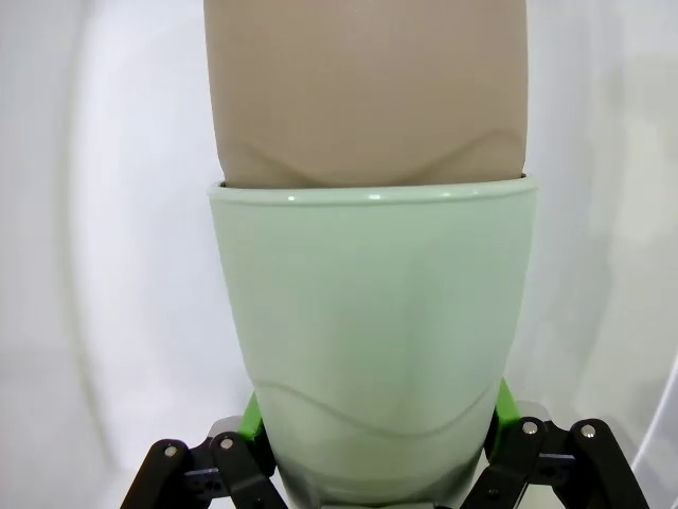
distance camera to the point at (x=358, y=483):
3 in.
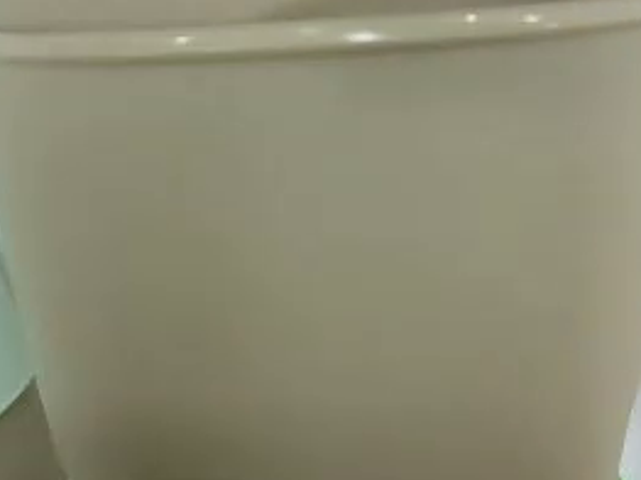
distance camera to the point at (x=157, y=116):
2 in.
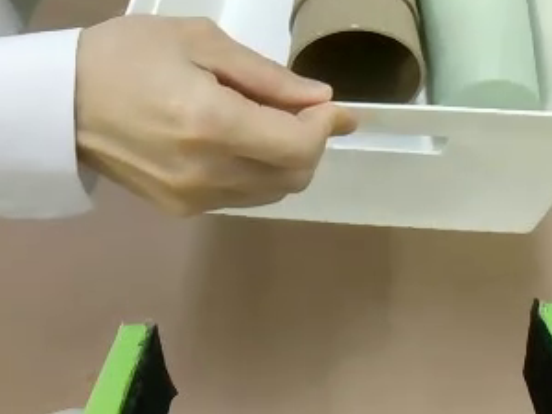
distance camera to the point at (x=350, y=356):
20 in.
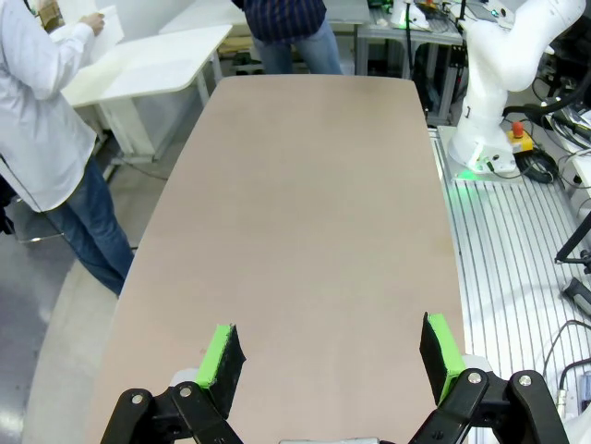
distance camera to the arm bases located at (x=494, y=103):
28 in.
